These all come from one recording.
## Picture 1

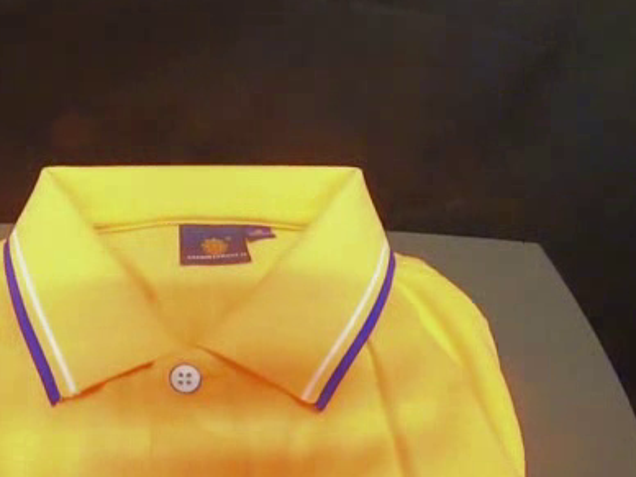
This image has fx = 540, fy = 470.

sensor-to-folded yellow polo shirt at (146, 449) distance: 14.5 cm.
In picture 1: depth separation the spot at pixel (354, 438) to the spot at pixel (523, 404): 7.3 cm.
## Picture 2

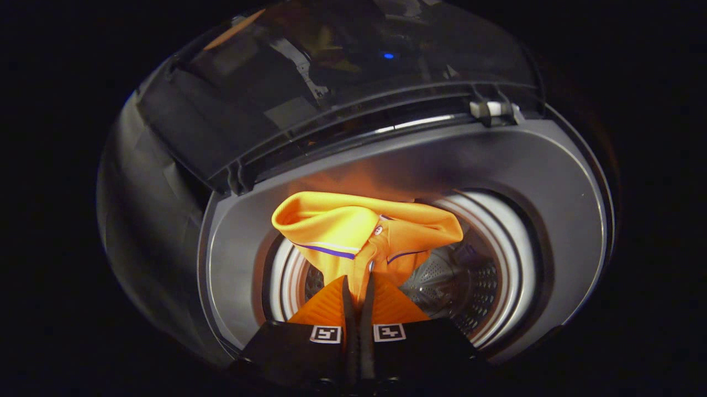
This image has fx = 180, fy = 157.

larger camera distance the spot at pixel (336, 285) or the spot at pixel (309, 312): The spot at pixel (336, 285).
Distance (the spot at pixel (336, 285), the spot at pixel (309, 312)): 3.8 cm.
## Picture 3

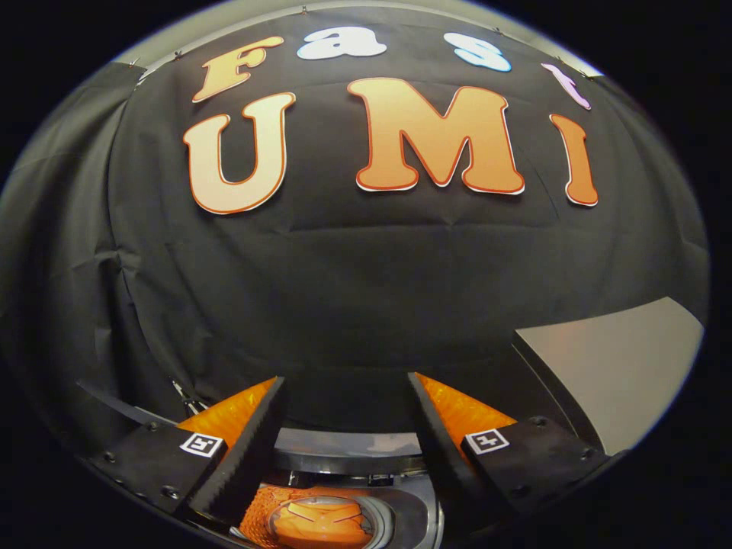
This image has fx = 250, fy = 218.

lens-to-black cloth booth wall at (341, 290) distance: 54.7 cm.
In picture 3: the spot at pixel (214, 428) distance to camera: 7.2 cm.
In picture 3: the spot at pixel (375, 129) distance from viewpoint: 43.8 cm.
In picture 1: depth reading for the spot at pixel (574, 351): 27.6 cm.
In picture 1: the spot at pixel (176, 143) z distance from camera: 60.7 cm.
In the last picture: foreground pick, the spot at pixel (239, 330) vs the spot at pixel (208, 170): The spot at pixel (208, 170).
